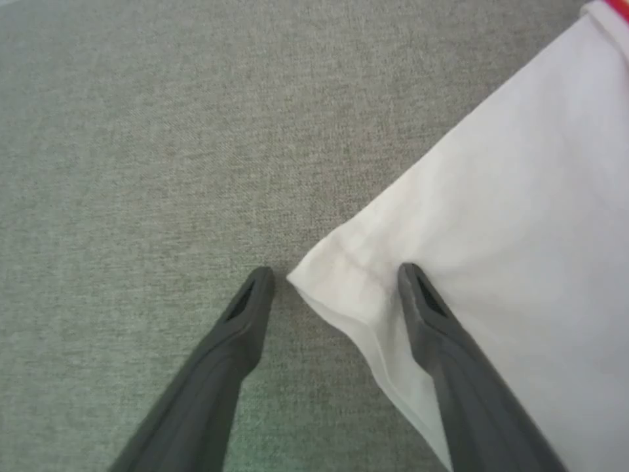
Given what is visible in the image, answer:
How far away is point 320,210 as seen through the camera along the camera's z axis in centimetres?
11.0

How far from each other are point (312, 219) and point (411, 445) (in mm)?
70

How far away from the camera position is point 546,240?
0.292 ft

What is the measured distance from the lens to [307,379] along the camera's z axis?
93mm

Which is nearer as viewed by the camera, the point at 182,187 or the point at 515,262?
the point at 515,262

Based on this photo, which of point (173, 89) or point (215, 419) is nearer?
point (215, 419)

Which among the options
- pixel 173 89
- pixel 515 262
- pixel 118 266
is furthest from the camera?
pixel 173 89

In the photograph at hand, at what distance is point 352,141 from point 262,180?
0.117ft

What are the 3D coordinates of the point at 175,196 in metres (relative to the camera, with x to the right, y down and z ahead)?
(-0.051, -0.015, 0.126)

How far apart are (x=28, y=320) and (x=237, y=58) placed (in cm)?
13.2

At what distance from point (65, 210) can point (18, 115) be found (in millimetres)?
77

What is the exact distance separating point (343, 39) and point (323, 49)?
0.01 meters

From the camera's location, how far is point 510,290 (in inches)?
3.49

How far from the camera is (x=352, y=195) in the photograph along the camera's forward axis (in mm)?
109

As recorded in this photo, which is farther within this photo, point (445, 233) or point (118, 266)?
point (118, 266)

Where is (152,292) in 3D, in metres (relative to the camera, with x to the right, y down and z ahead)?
(-0.053, 0.019, 0.115)

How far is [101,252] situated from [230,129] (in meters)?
0.07

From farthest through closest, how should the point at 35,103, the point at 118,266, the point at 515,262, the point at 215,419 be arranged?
the point at 35,103
the point at 118,266
the point at 515,262
the point at 215,419

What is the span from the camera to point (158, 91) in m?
0.15

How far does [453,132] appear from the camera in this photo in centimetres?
10.7

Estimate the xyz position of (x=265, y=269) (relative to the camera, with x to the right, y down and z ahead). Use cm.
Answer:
(-1.5, 1.0, 10.1)

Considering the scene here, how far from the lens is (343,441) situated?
0.09m

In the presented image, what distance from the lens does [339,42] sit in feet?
0.46
